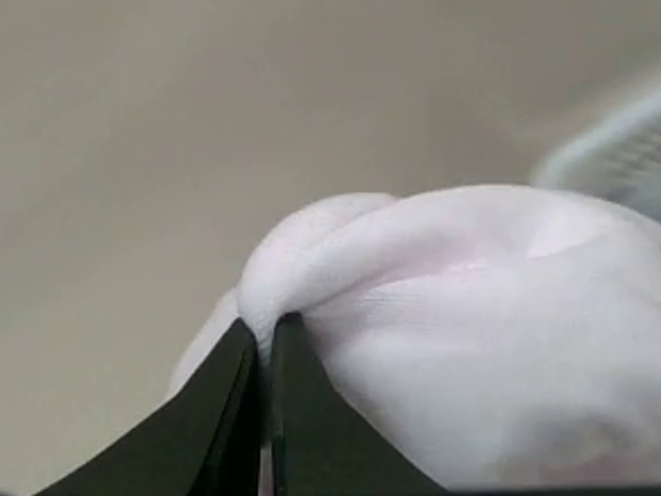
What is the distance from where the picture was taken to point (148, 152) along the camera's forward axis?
52.1cm

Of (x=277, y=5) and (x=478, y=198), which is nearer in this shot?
(x=478, y=198)

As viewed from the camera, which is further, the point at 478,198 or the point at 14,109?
the point at 14,109

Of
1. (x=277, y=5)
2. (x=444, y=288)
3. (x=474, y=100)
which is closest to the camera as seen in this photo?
(x=444, y=288)

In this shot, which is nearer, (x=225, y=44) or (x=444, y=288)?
(x=444, y=288)

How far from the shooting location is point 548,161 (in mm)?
574

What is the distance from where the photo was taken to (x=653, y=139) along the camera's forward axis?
1.792 feet

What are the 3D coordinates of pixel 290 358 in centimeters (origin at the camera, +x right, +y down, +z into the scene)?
(-0.5, 1.5, 12.0)

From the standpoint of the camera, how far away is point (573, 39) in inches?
20.12

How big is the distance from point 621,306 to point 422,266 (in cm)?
3.5

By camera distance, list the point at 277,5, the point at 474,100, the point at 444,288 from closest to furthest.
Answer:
the point at 444,288
the point at 277,5
the point at 474,100

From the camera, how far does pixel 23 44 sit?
1.514 feet

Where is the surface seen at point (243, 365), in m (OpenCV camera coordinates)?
(-0.012, 0.016, 0.120)

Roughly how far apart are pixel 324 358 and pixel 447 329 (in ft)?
0.07

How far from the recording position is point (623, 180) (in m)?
0.55

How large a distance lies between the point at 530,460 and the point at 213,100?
1.294ft

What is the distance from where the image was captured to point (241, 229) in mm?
573

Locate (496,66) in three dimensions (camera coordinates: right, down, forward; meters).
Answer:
(0.096, -0.105, 0.516)

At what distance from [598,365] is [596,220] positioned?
0.094ft

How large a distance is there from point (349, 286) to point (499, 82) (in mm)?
406

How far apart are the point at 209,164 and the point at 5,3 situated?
0.15 metres

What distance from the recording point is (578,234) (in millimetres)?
159

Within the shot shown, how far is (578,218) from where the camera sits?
0.530 feet
